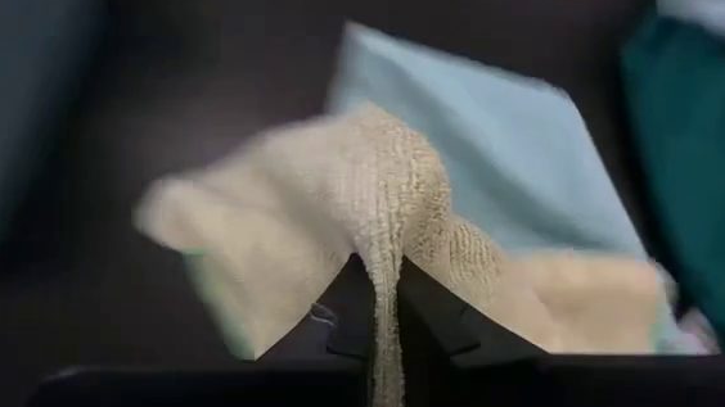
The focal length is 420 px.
Depth estimate for the spot at pixel <420, 403>, please. Roughly is fine. Reply in plain English.
That's 3 inches.

The spot at pixel <397, 198> to the spot at pixel <648, 116>, how far? Roughly is fine. Reply in plain English.
Best guess: 8 inches.

From the camera, how far is the spot at pixel <575, 81>? Roughly is fine. Reply in plain English.
Somewhere near 10 inches.

camera to the spot at pixel <397, 198> distance pls
Roughly is fine. Reply in plain English.
About 5 inches from the camera.

The spot at pixel <598, 89> or the spot at pixel <345, 344>: which one is farther away from the camera? Reply in plain English.
The spot at pixel <598, 89> is more distant.

Checking: how far is the spot at pixel <228, 67> from my camera right now? Roughly is fine. Reply in plain English.
Approximately 10 inches.

